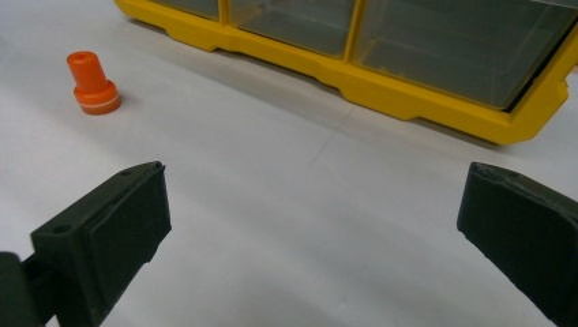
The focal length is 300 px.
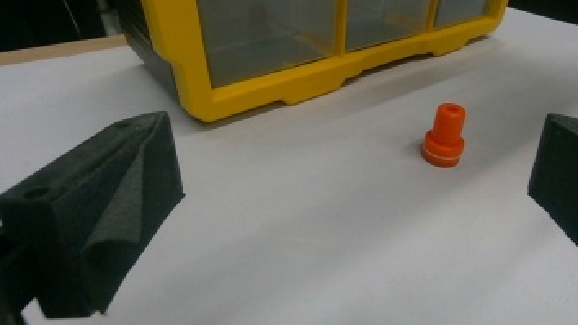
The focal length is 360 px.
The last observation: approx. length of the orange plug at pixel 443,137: 0.041 meters
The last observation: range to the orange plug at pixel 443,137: 0.227 meters
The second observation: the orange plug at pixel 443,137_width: 0.024 meters
